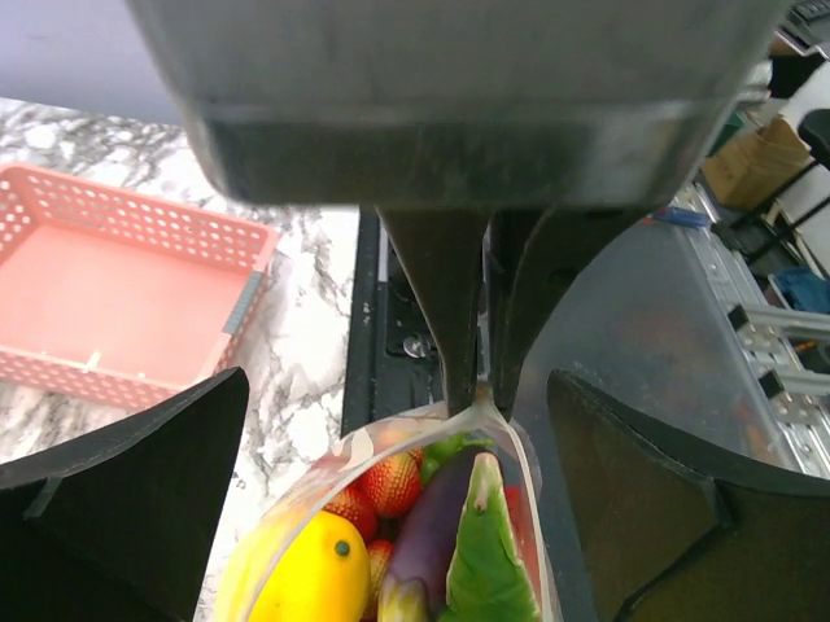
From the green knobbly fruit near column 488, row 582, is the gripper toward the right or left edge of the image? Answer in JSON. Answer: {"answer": "left"}
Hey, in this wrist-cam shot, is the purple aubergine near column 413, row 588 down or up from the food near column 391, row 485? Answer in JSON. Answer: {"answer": "down"}
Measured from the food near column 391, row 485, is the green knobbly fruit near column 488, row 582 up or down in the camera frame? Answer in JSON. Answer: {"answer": "down"}
